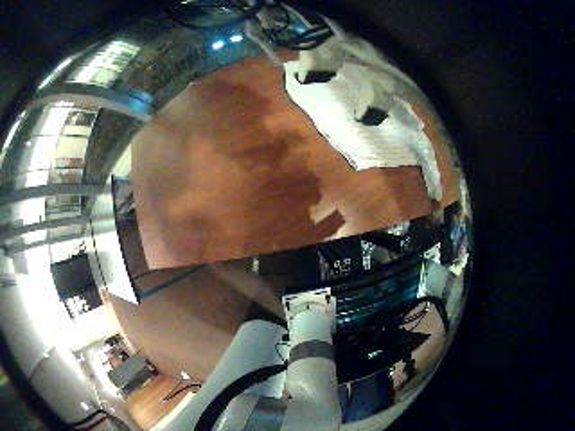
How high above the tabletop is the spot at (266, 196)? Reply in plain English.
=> It's 0.0 centimeters up.
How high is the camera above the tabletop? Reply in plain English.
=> The camera is at 27.8 centimeters.
